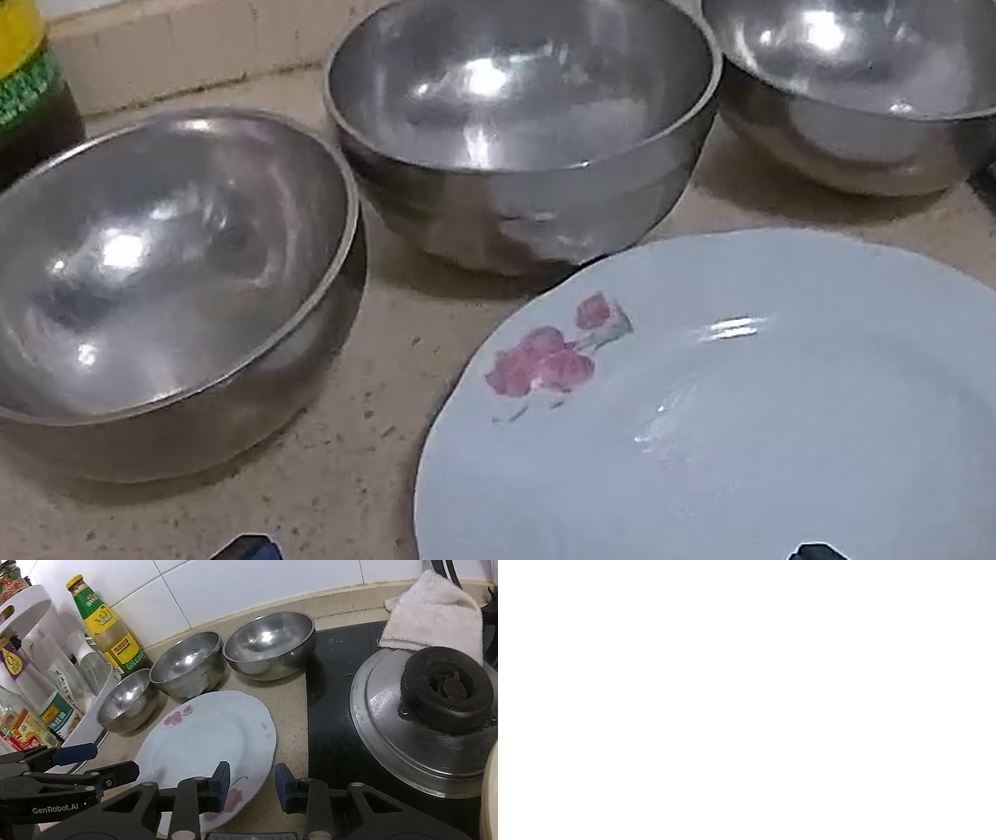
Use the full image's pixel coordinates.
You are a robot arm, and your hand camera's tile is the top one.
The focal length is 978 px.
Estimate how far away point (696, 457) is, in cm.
22.9
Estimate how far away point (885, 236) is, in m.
0.293
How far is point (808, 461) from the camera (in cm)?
22.7
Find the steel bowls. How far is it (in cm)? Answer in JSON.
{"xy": [516, 105], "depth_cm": 29.4}
